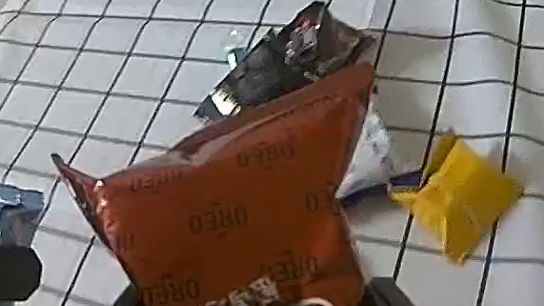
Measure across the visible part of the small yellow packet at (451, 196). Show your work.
Physical span ≈ 4.7 cm
Edges: (426, 226), (484, 159)
Apparent span = √((484 - 426)² + (226 - 159)²) = 89 px
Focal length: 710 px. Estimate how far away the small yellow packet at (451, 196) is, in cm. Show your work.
Distance from the camera = focal length · physical span / apparent span = 710 · 4.7 / 89 = 37.5 cm
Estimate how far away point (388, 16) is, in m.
0.484
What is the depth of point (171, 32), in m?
0.533
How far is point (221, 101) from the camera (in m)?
0.437
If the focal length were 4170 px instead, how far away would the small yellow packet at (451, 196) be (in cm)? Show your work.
Distance from the camera = focal length · physical span / apparent span = 4170 · 4.7 / 89 = 220.2 cm
